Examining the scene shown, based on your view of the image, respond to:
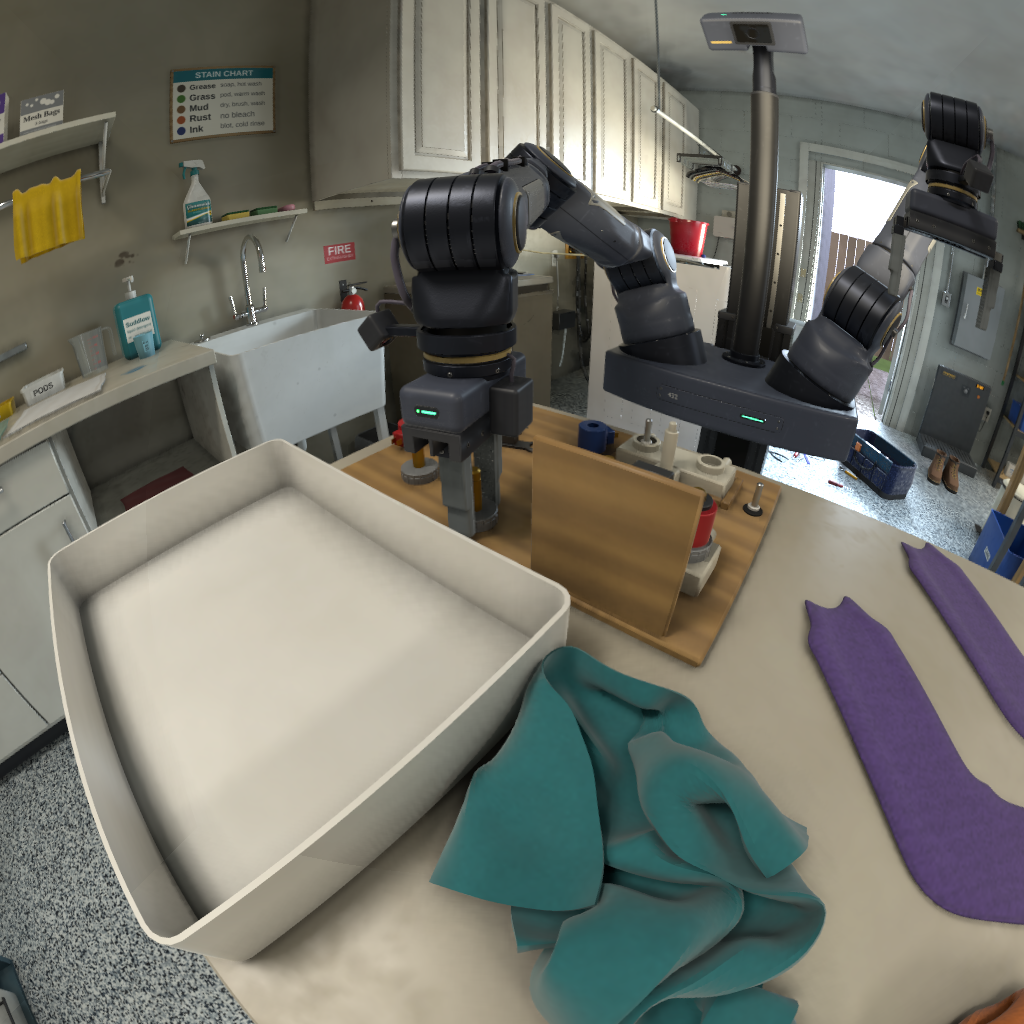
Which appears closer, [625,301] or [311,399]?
[625,301]

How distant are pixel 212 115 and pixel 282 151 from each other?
0.354m

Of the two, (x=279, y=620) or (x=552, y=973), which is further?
(x=279, y=620)

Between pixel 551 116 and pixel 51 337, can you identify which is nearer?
pixel 51 337

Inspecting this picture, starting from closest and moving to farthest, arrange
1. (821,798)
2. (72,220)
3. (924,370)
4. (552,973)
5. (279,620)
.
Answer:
(552,973), (821,798), (279,620), (72,220), (924,370)

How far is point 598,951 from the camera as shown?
0.105m

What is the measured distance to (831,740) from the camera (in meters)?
0.215

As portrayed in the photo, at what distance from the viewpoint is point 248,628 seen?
0.969 ft

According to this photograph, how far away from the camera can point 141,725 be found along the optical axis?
0.703ft

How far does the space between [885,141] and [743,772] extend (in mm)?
4368

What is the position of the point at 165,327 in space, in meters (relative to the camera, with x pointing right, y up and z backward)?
(-1.277, 0.680, -1.289)

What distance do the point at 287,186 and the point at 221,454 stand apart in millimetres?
1145

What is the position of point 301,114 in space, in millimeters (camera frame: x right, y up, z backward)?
(-865, 1633, -1277)

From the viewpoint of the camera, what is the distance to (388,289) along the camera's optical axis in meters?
1.961

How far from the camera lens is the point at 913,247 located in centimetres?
43.2

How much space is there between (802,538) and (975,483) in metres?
3.670

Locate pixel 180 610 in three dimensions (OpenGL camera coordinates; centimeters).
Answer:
(-26.8, -8.0, -30.4)

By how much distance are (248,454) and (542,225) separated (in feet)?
1.533

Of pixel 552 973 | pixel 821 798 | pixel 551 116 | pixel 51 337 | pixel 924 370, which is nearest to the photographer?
pixel 552 973

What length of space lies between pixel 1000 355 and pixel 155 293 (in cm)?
519.0

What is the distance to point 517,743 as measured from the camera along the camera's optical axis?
207mm

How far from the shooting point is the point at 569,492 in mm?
282

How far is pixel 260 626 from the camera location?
298mm
